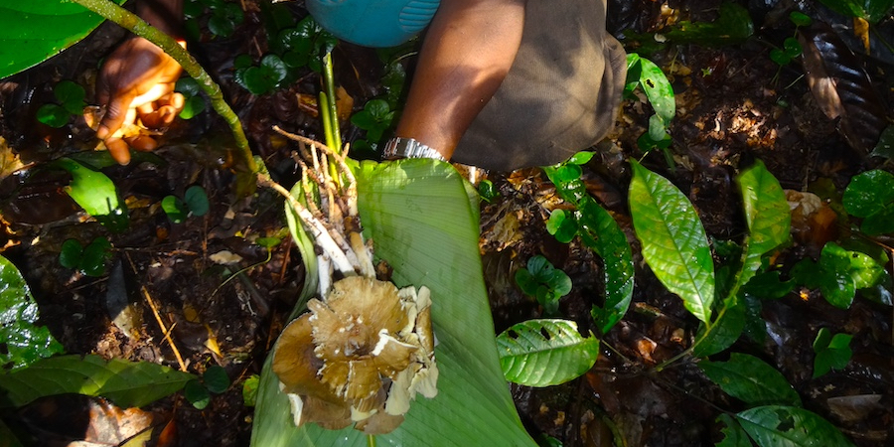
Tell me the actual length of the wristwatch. 6.3 centimetres.
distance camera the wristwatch 64.1 centimetres.
